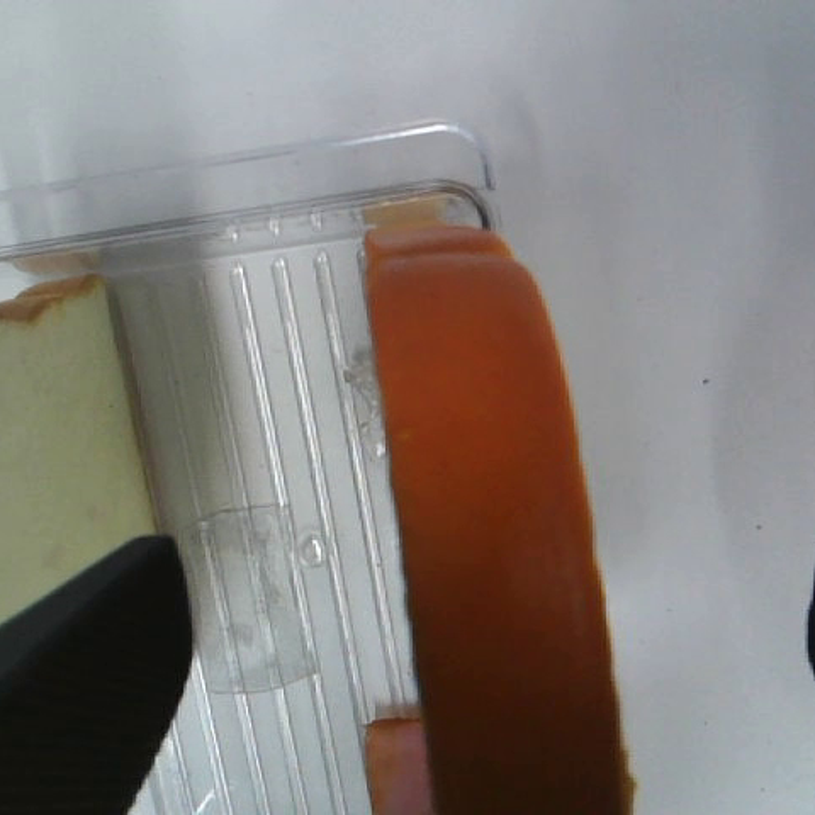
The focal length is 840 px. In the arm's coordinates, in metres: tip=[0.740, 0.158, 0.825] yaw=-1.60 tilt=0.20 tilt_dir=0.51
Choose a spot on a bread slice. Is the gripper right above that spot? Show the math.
Bread slice: at (53, 493)
Spot straight below the gripper: (496, 590)
Error right in the picture: about -0.100 m
Error up in the picture: about -0.009 m (as if seen from straight overhead; perspective puts the point's pixel above the landing spot)
Picture right, in the arm's axes = (cos(yaw), sin(yaw)) = (cos(-1.60), sin(-1.60)) = (-0.029, -1.000)
Picture up, in the arm's axes = (-sin(yaw), cos(yaw)) = (1.000, -0.029)
Move = error right * picture right + error up * picture up = -0.100 * (-0.029, -1.000) + (-0.009) * (1.000, -0.029) = (-0.006, 0.100) m
Goal = tip + move = (0.740, 0.158) + (-0.006, 0.100) = (0.734, 0.258) m
Distance to move = sqrt((-0.006)^2 + 0.100^2) = 0.100 m
Lined up (within 0.02 m)? 0.100 >= 0.02, so no
